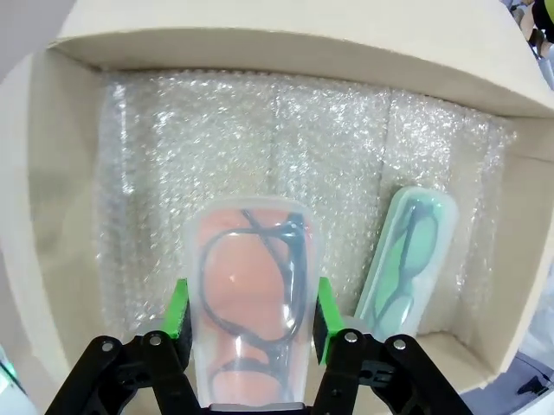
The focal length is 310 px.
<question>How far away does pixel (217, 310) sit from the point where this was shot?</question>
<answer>13 cm</answer>
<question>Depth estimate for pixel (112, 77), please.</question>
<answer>18 cm</answer>
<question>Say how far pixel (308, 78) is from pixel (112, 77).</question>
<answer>14 cm</answer>
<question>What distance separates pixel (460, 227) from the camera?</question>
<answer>26 cm</answer>
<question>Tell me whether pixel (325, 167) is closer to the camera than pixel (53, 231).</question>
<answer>no</answer>
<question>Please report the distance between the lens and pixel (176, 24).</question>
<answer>12 cm</answer>
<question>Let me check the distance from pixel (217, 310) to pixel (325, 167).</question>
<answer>15 cm</answer>
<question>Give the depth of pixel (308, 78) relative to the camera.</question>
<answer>21 cm</answer>
